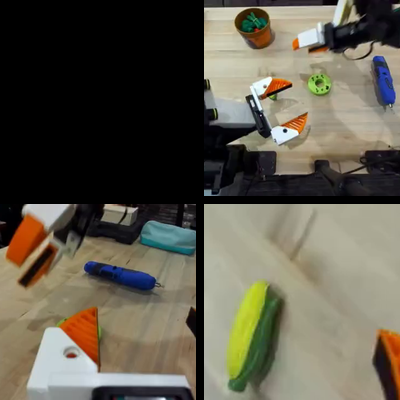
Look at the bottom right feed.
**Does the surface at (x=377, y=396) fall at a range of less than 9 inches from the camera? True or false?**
False

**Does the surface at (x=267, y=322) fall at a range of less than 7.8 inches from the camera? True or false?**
False

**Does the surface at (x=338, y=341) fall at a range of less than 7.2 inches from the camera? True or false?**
False

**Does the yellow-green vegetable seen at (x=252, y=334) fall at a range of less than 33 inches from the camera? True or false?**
True

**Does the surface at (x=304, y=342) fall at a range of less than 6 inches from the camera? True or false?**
False

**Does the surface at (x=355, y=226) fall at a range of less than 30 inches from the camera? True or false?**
True

